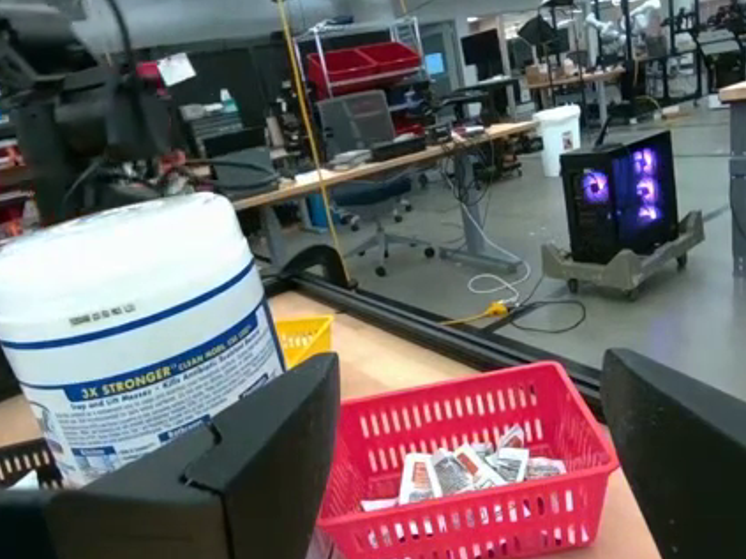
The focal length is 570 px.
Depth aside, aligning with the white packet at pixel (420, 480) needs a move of 1 cm left and 17 cm down.
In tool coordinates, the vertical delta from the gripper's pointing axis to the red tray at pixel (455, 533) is 16 cm down.
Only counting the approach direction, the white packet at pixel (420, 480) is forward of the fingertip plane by 17 cm.
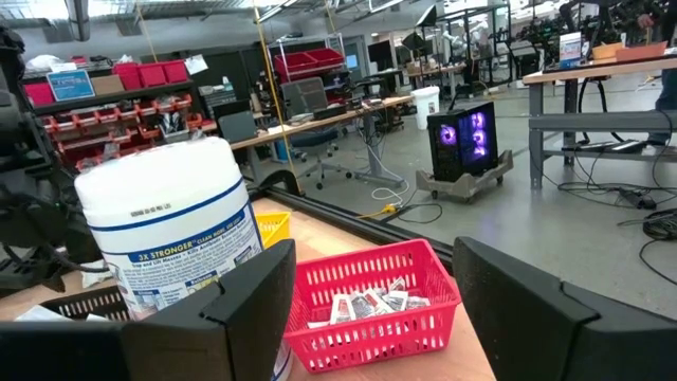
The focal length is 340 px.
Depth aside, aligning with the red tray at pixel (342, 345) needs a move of 1 cm left and 17 cm down.
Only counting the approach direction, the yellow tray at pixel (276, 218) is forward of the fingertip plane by 39 cm.
